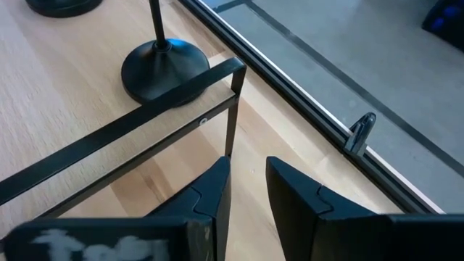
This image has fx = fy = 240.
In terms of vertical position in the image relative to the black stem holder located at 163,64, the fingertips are further down.
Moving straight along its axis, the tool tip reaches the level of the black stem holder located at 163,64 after 3.2 in.
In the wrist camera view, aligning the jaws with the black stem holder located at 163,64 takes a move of 2.4 in left and 1.6 in up.
